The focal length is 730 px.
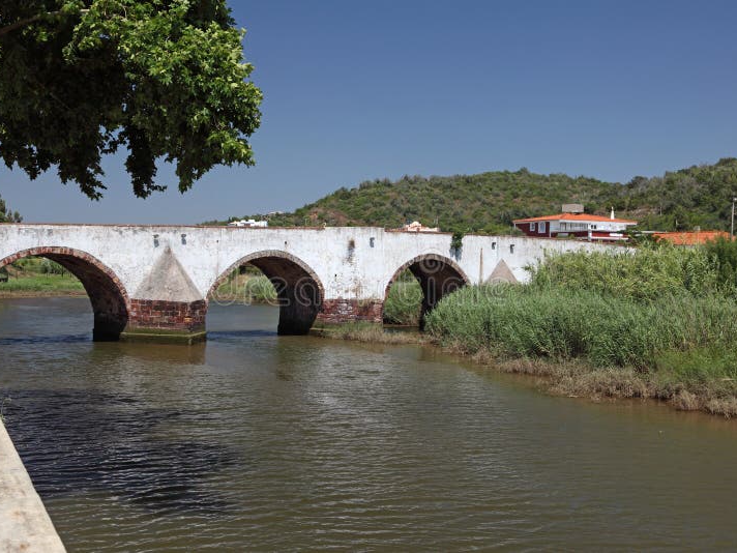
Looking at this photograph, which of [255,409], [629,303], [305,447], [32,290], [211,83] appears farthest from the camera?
[32,290]

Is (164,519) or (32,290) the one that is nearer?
(164,519)

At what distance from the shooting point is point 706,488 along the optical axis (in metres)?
10.0

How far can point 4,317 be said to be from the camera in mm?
32071

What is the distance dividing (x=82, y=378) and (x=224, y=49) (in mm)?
12425

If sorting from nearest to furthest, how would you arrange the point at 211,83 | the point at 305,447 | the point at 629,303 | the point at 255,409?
the point at 211,83
the point at 305,447
the point at 255,409
the point at 629,303

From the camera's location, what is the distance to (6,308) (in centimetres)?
3688

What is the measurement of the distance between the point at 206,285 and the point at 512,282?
12.7 m

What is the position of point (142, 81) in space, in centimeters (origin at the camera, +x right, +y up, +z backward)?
(-216, 187, -700)

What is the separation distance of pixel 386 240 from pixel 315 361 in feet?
26.1

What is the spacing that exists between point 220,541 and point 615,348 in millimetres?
11593

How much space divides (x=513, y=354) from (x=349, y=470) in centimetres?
1062

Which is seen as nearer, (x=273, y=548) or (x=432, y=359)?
(x=273, y=548)

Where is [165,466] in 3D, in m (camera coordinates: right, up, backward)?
(-2.88, -2.69, -10.36)

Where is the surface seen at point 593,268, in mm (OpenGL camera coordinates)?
(7476, 257, -24307)

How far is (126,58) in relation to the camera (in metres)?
7.04

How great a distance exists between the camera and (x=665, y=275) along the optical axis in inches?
904

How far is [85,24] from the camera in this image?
6.79 metres

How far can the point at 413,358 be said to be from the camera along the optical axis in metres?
22.2

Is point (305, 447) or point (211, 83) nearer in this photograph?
point (211, 83)

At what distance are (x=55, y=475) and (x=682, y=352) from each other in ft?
40.9

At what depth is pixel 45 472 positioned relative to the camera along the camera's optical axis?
32.1ft

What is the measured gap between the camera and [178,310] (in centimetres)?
2341
